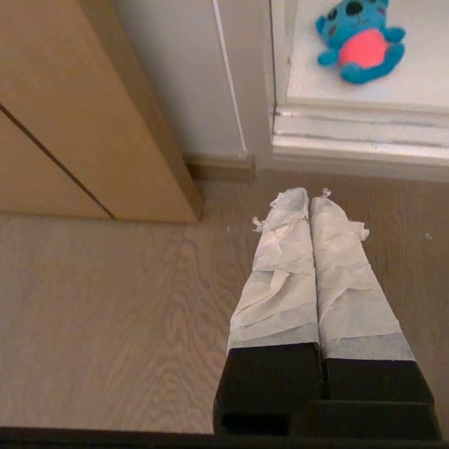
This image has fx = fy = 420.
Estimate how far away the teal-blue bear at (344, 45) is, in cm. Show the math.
Real span ≈ 12.5 cm
Opposite edges: (317, 59), (385, 26)
Apparent span = √((385 - 317)² + (59 - 26)²) = 76 px
Distance from the camera = focal length · real span / apparent span = 420 · 12.5 / 76 = 69.1 cm
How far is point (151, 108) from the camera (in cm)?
47.5
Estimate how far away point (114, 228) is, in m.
0.756
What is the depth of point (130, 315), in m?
0.697
